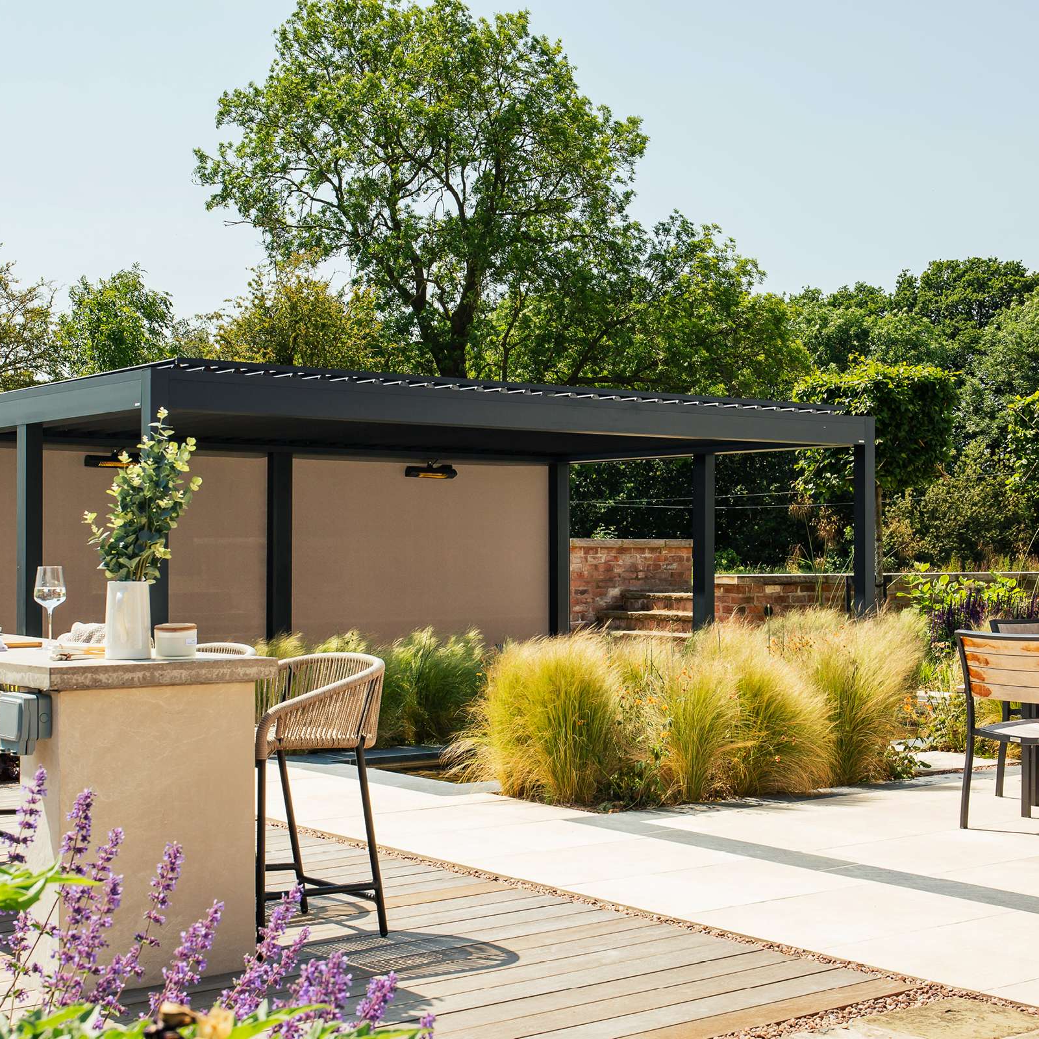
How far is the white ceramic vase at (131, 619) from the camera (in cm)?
365.4
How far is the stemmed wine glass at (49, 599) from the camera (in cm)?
417.6
